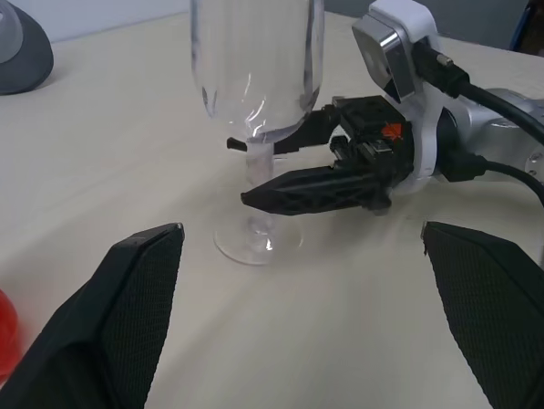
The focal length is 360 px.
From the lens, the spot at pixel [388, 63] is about 7.3 inches away.
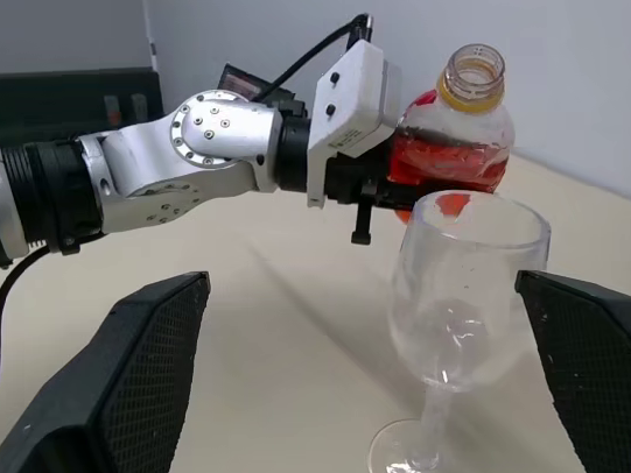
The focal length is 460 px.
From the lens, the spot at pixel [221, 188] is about 11.4 inches away.
